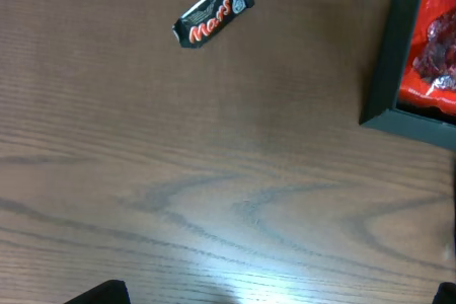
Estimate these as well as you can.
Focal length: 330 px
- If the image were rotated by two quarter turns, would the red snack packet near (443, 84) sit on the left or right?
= left
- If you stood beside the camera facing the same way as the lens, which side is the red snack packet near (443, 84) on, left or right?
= right
